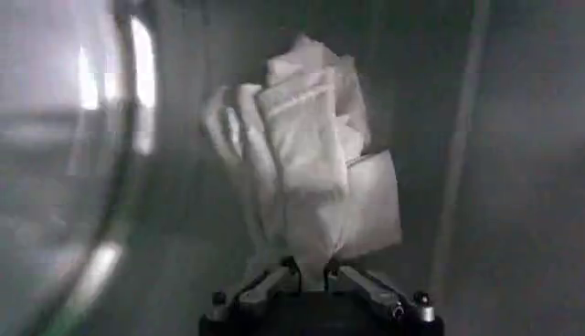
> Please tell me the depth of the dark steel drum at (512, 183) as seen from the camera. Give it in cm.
29.1
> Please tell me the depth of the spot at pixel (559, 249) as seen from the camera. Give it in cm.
25.6
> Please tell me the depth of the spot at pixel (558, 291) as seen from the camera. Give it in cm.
24.3
